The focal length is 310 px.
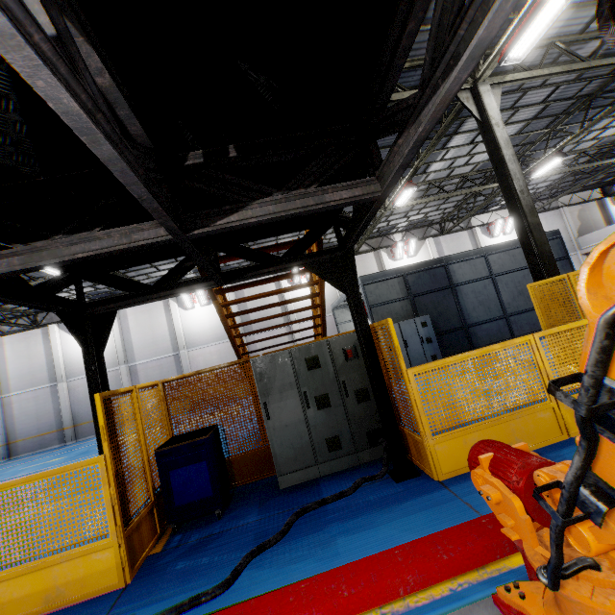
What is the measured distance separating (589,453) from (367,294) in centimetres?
1244

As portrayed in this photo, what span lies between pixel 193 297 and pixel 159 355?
4.60 metres

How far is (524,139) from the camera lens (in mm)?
14883

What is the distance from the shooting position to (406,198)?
14.4 m

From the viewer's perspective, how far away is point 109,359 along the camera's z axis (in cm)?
2108

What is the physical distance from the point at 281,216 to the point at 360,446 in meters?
4.16

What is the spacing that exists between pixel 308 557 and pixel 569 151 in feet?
77.5

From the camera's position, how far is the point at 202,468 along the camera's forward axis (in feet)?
15.4

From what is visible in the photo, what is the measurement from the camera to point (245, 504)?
489cm

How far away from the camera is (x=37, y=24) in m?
1.17

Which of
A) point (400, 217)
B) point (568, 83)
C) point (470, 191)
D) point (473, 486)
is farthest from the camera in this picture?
point (400, 217)

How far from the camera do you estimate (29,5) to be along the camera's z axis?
126 cm

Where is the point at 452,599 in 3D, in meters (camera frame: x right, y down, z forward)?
(1.12, 2.25, 2.37)

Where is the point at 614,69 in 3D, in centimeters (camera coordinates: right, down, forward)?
(1129, -875, 1131)

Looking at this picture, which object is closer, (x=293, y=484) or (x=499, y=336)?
(x=293, y=484)

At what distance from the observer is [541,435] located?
169 inches

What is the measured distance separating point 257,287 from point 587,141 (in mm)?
21355

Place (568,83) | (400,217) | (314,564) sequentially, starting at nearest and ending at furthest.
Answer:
1. (314,564)
2. (568,83)
3. (400,217)

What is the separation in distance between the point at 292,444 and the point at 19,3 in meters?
5.36

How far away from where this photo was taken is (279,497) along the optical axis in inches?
190

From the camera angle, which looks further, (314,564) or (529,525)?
(314,564)

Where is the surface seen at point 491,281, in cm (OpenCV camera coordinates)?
(832, -120, 1391)

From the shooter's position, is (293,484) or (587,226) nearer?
(293,484)
